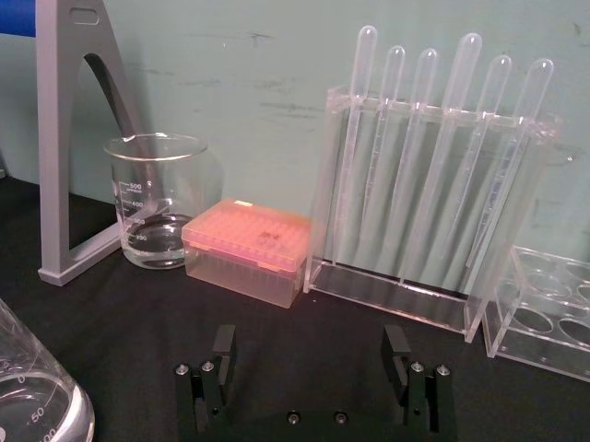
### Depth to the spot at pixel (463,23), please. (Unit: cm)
roughly 27.9cm

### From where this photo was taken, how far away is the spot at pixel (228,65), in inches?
roughly 14.2in

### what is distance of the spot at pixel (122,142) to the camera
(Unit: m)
roughly 0.365m

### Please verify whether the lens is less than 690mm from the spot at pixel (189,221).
yes

